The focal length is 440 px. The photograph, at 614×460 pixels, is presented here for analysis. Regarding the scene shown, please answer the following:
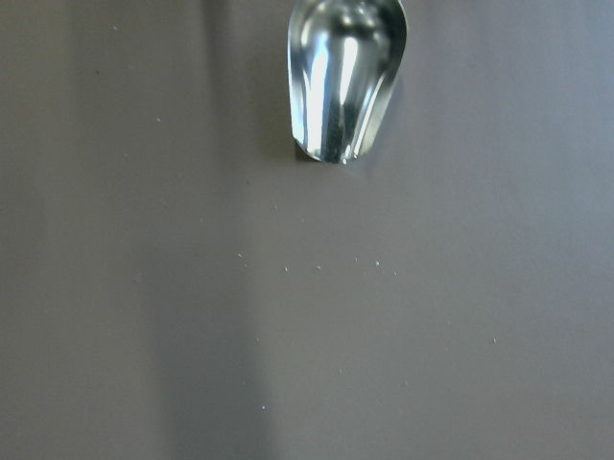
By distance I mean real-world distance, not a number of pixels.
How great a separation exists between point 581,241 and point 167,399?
0.388m

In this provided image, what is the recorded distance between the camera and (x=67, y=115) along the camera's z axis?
39.8 cm

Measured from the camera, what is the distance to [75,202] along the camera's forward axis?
1.293 ft

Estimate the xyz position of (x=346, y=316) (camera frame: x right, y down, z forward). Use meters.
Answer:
(0.034, 0.077, 0.388)

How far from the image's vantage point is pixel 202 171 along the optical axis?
395 millimetres

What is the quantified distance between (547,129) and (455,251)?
0.449ft

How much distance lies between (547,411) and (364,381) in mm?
161

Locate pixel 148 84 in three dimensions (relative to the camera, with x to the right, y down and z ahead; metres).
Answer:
(-0.144, -0.129, 0.399)

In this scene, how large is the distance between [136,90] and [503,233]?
0.350 metres

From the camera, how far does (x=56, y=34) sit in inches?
15.79

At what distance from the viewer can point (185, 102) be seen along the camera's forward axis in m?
0.398

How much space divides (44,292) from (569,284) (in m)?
0.462

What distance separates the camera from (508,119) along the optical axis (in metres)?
0.395

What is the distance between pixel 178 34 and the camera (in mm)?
401

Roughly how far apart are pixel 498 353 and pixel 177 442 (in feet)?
0.948

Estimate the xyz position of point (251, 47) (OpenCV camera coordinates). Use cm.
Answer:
(-5.1, -16.4, 40.0)

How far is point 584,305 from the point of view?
38.8cm

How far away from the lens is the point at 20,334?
1.276 feet
